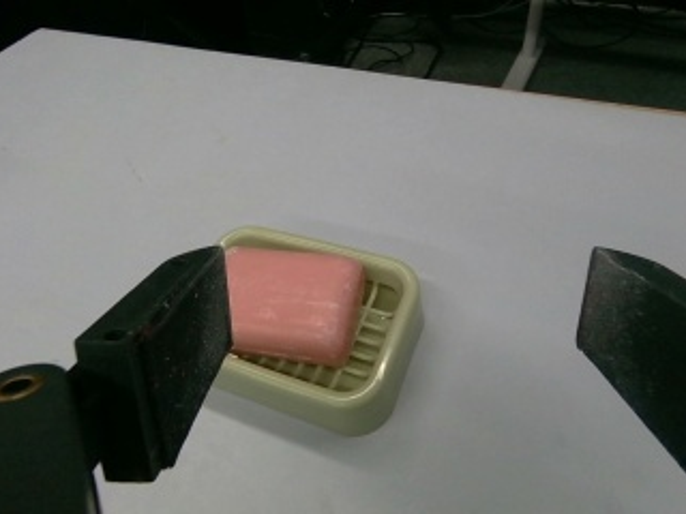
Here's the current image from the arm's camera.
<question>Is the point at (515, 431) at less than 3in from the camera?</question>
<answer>No</answer>
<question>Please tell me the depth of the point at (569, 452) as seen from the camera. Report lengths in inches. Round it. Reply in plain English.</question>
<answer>It's about 8in away.</answer>
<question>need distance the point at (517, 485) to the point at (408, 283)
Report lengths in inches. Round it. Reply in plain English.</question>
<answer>Looks like 4in.</answer>
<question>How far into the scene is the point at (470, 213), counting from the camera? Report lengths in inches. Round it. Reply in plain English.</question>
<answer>It's 12in away.</answer>
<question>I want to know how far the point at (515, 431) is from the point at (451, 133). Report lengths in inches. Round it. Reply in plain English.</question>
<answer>~9in</answer>
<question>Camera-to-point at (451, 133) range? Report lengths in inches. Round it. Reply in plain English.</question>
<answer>14in from the camera.</answer>
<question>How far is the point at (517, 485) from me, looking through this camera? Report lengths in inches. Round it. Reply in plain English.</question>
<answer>8in, roughly.</answer>
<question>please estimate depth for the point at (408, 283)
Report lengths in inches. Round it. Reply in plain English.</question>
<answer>About 9in.</answer>
